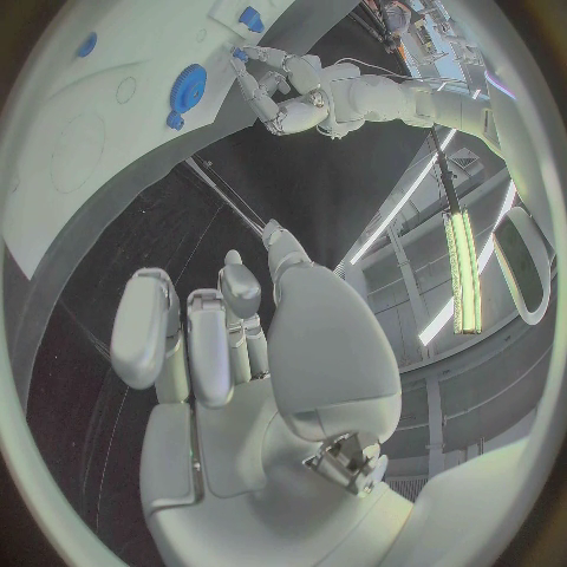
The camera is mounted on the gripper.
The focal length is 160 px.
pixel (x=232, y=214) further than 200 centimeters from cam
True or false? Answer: false
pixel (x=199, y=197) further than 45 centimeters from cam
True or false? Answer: true
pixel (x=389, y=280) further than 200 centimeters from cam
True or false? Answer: true
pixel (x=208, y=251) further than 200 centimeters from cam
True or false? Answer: false
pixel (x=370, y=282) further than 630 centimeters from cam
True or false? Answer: false
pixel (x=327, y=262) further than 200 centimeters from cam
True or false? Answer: false
